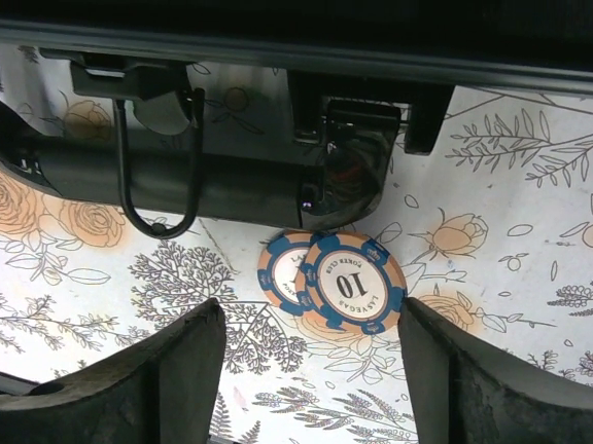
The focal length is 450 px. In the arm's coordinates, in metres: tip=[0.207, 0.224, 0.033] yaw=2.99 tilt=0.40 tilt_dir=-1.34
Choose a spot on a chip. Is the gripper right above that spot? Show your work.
Chip: at (350, 283)
Going straight down, the gripper lands at: (318, 281)
Offset right in the image ≈ 0.011 m
Offset up in the image ≈ 0.001 m
Image right, in the arm's axes = (cos(yaw), sin(yaw)) = (cos(2.99), sin(2.99)) = (-0.989, 0.151)
Image up, in the arm's axes = (-sin(yaw), cos(yaw)) = (-0.151, -0.989)
Move = offset right × image right + offset up × image up = 0.011 × (-0.989, 0.151) + 0.001 × (-0.151, -0.989) = (-0.011, 0.001) m
New position = tip + move = (0.207, 0.224) + (-0.011, 0.001) = (0.196, 0.225) m
Length of the move = √((-0.011)² + 0.001²) = 0.011 m
Lined up (within 0.02 m)? 0.011 < 0.02, so yes
